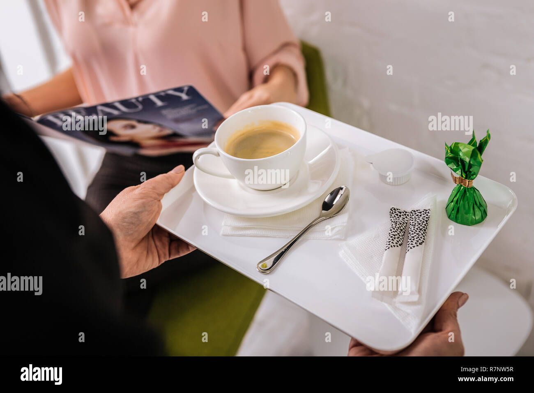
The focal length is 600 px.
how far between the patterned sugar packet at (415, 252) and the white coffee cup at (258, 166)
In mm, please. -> Approximately 170 mm
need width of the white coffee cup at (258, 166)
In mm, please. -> Approximately 83 mm
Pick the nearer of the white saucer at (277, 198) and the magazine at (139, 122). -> The white saucer
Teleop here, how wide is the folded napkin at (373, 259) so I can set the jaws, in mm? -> Approximately 104 mm
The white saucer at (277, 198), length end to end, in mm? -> Approximately 146 mm
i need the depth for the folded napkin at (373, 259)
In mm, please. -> Approximately 561 mm
